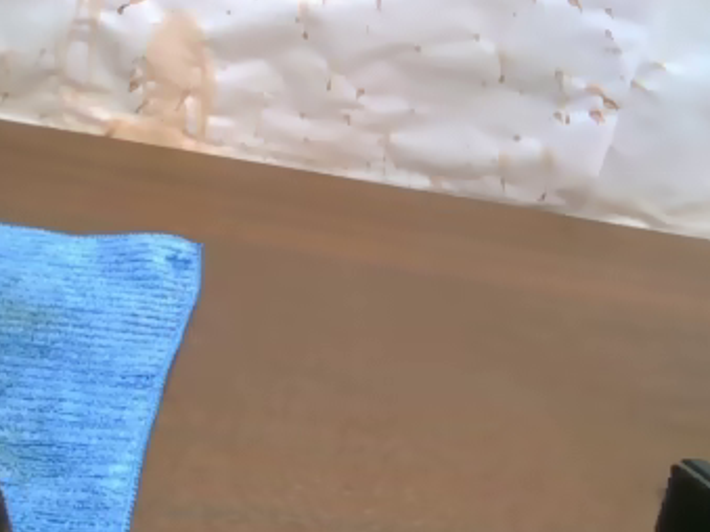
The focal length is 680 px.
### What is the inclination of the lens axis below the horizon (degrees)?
30

